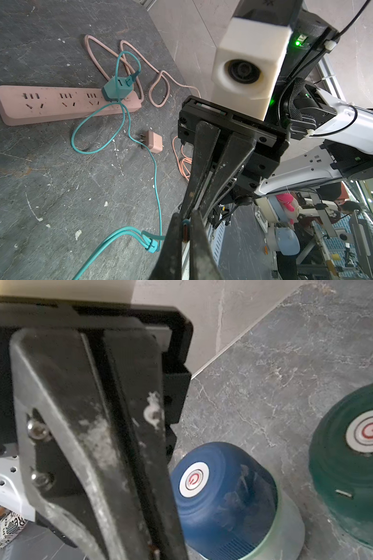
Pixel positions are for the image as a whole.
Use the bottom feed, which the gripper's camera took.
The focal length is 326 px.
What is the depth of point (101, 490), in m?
0.087
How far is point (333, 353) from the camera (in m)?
0.374
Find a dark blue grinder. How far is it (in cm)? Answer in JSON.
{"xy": [224, 500], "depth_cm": 23.5}
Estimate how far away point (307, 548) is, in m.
0.290
